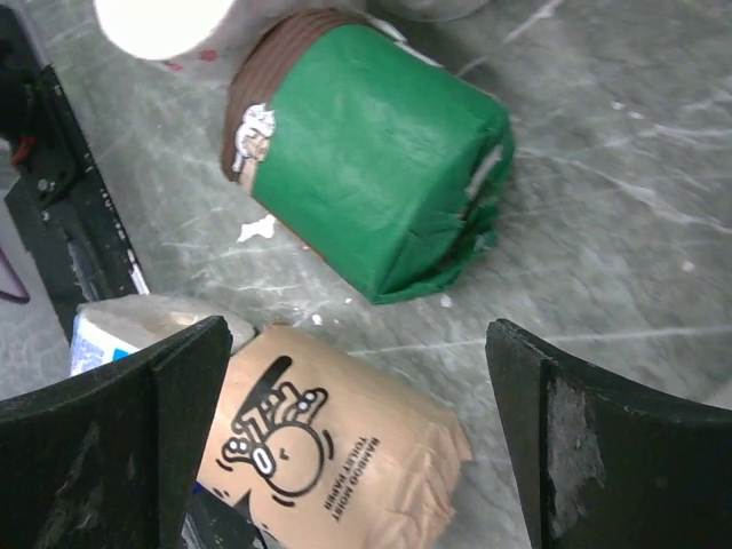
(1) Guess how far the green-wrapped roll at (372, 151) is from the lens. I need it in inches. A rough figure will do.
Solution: 7 in
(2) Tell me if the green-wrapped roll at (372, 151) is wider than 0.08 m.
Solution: Yes
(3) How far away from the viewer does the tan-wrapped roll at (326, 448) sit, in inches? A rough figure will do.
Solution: 9 in
